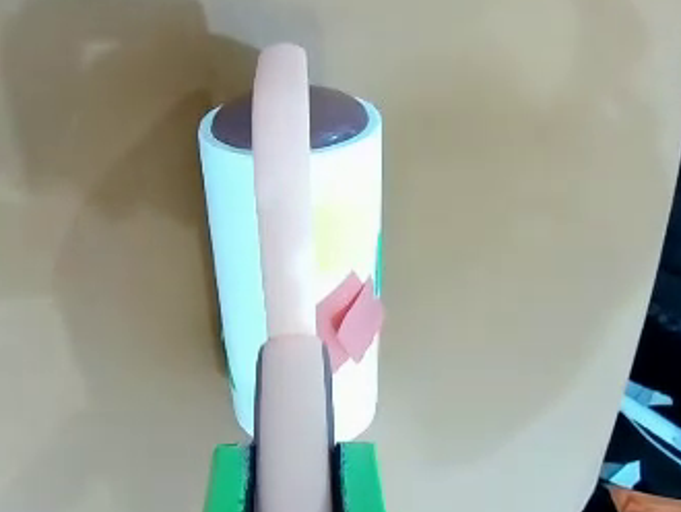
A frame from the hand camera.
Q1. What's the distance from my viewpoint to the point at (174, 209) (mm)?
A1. 206 mm

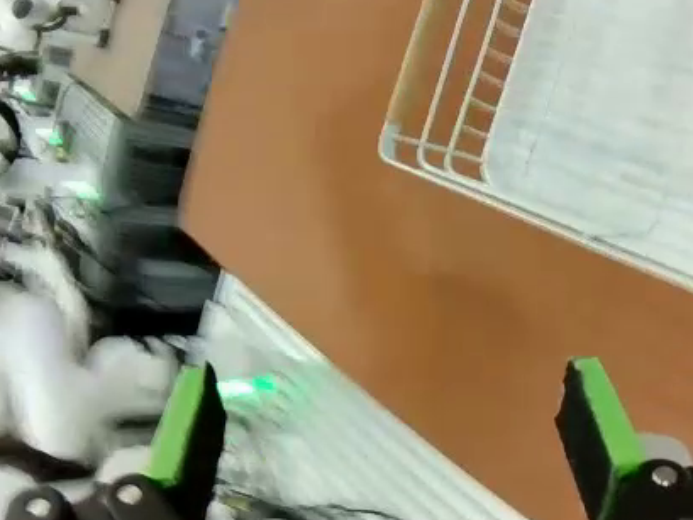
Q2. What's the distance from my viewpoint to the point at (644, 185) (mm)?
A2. 444 mm

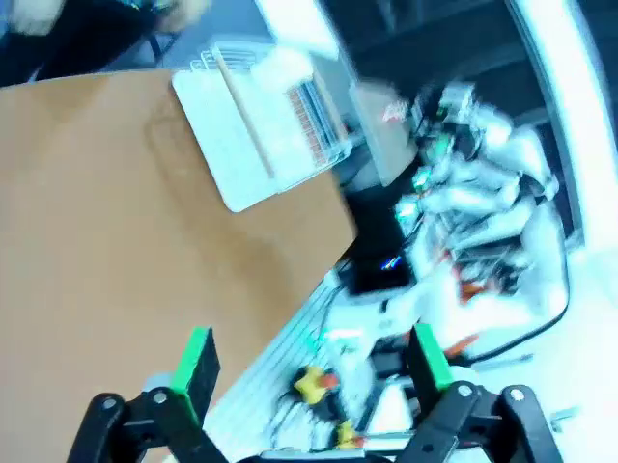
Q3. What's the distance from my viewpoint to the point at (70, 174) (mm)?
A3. 407 mm

